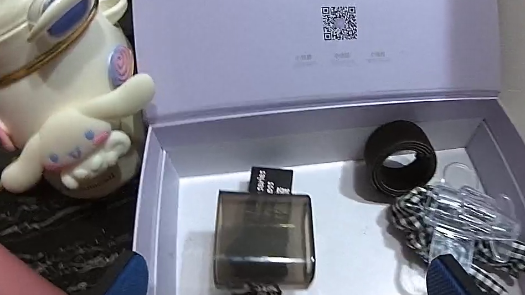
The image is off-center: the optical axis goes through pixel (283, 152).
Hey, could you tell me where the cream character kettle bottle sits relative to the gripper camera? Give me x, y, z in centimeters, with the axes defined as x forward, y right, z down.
(13.1, -11.0, -4.1)
